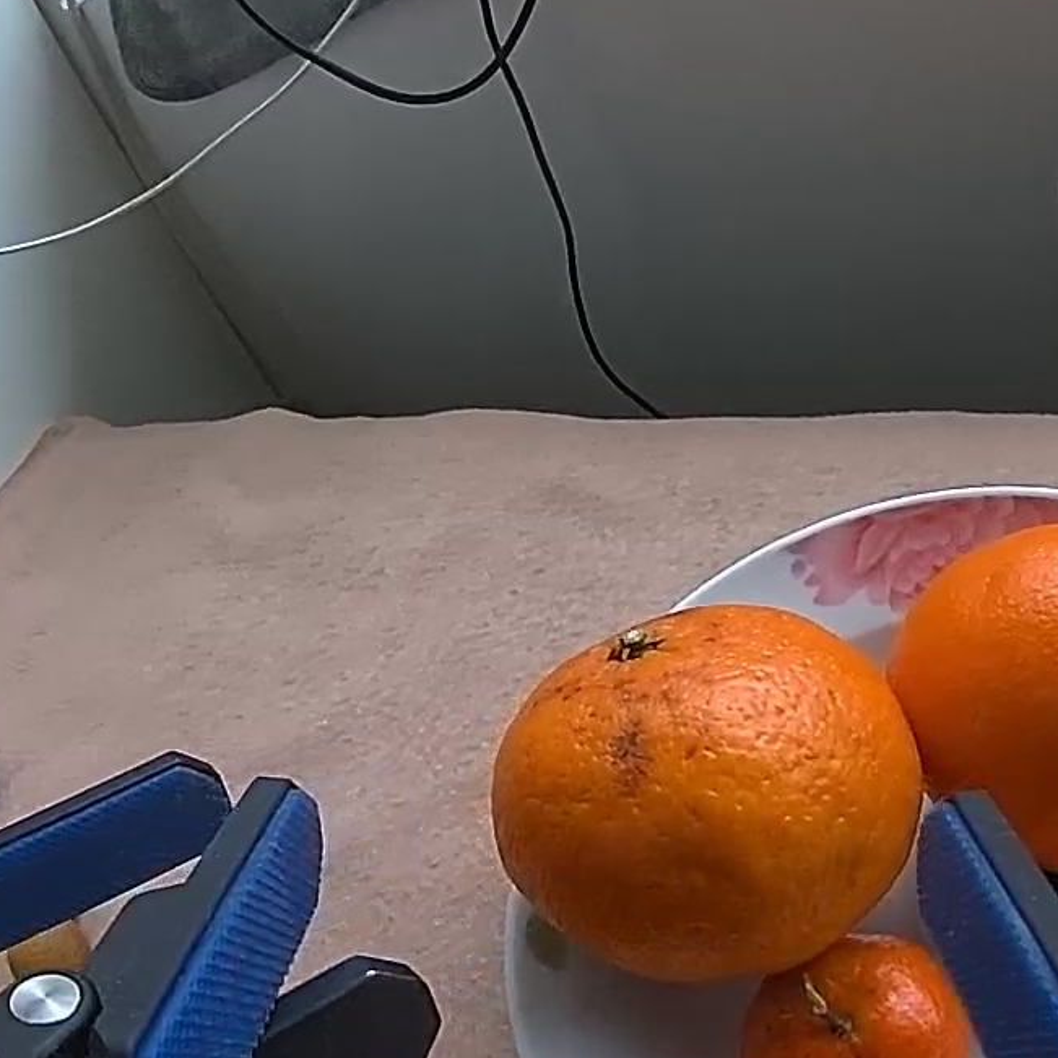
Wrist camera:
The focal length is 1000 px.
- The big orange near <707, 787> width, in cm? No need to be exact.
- 7 cm.
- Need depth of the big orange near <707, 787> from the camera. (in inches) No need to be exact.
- 5 in.
